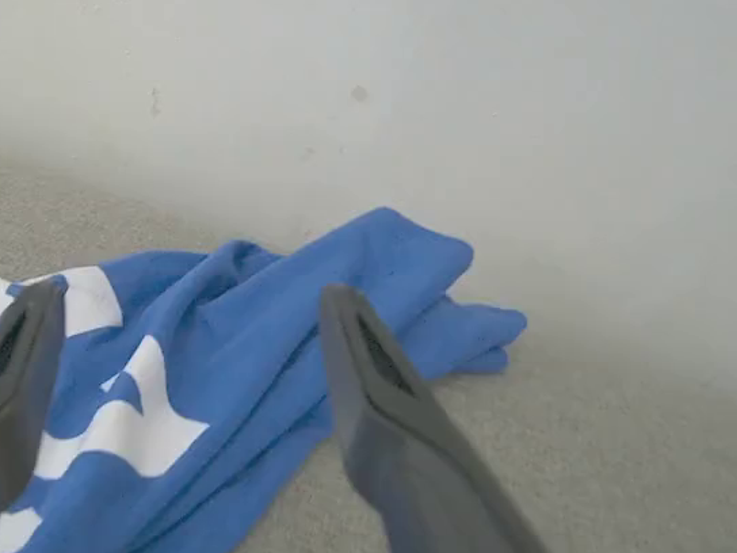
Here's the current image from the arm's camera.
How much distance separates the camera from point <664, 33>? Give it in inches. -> 14.4
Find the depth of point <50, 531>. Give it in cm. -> 18.3
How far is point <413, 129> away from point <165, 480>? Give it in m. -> 0.270
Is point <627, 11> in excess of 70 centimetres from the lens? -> Nope.
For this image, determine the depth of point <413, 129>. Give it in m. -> 0.416
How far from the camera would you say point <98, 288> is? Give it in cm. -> 27.2
